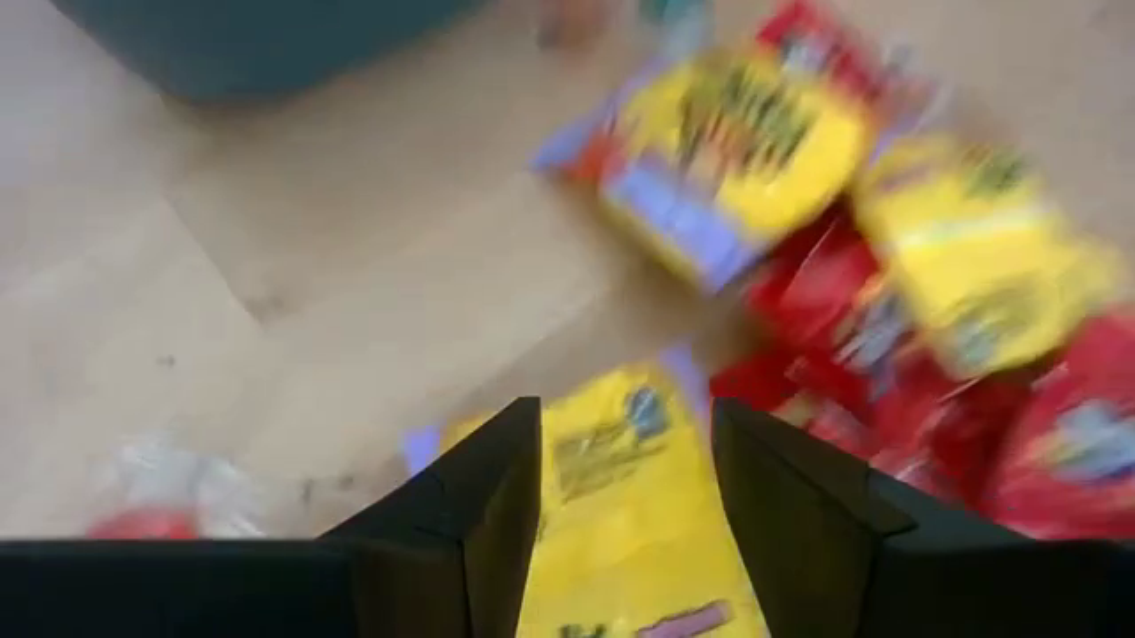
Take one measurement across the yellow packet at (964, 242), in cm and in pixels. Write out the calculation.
Physical size: about 6.7 cm
Edges: (883, 152), (1058, 345)
Size in pixels = sqrt((1058 - 883)^2 + (345 - 152)^2) = 261 px
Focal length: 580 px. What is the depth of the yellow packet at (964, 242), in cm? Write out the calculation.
Depth = focal length * physical size / size in pixels = 580 * 6.7 / 261 = 14.9 cm
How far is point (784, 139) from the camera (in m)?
0.160
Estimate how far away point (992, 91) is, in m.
0.219
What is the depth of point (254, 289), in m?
0.150
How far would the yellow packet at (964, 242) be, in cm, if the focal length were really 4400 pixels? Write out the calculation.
Depth = focal length * physical size / size in pixels = 4400 * 6.7 / 261 = 113.0 cm
